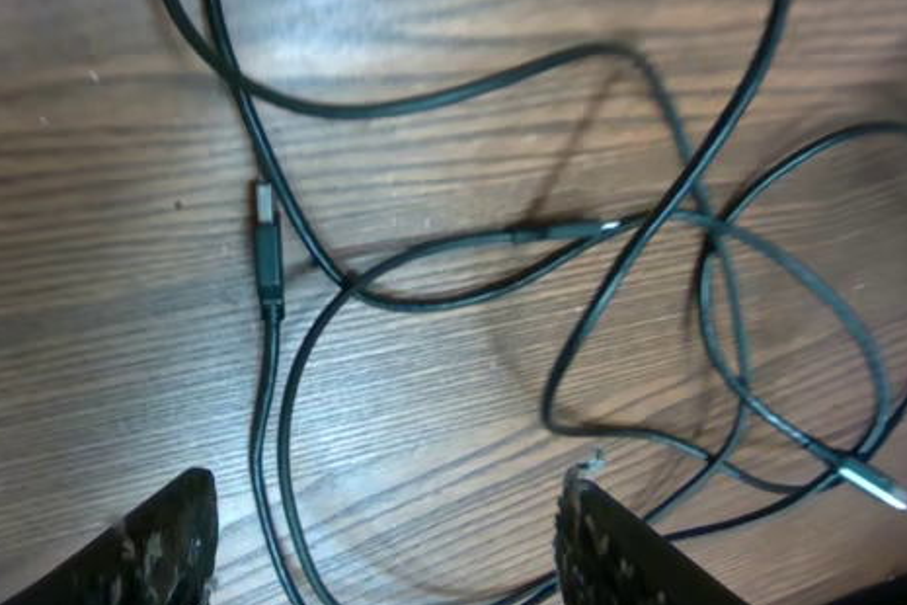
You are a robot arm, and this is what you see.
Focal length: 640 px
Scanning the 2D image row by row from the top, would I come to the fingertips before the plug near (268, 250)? No.
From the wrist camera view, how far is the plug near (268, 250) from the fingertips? Approximately 13.1 cm.
